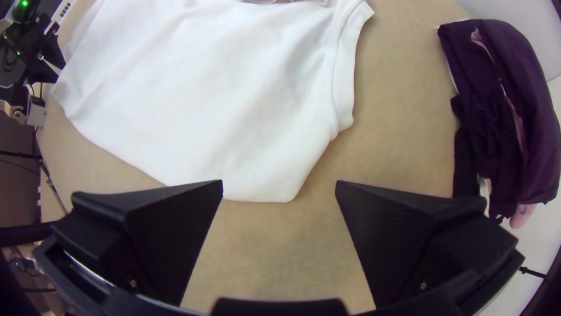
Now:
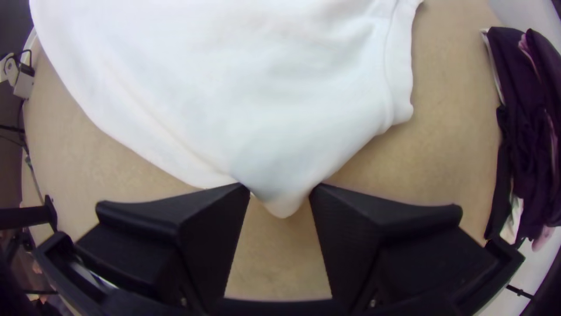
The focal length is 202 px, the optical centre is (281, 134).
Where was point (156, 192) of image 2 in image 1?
hidden
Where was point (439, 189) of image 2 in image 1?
[385, 174]
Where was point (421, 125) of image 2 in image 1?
[361, 125]
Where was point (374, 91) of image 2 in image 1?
[311, 107]
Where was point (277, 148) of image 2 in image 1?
[248, 151]
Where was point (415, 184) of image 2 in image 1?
[359, 170]
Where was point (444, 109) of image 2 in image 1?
[385, 109]
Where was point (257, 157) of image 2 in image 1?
[236, 158]
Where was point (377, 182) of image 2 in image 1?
[325, 170]
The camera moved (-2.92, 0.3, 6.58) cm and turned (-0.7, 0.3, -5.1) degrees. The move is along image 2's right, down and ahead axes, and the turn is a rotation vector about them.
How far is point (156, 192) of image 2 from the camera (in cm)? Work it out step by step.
Match in image 1: hidden, so can't triangulate
Depth: about 12.9 cm
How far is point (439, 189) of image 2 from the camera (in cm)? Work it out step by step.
Match in image 1: (385, 174)
Lens distortion: too large to triangulate
Depth: about 12.7 cm
